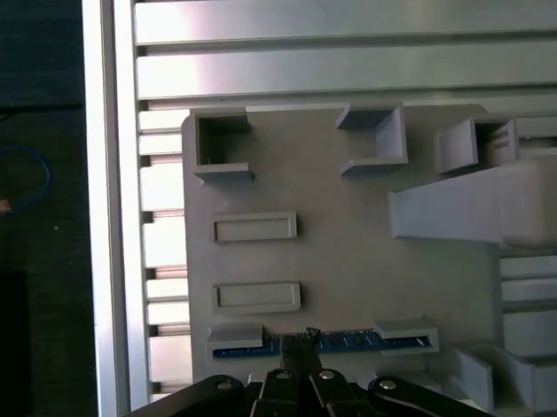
depth of the surface at column 63, row 274 (centimetres):
103.7
the surface at column 112, row 170 camera distance (centimetres):
24.7
sensor-to-surface at column 238, row 255 distance (centimetres):
23.8
the surface at column 112, row 170 to the surface at column 300, row 59 dist (centimetres):
15.5
the surface at column 46, row 227 observed depth (centimetres):
104.4
camera-to-surface at column 531, row 266 distance (centimetres):
25.3
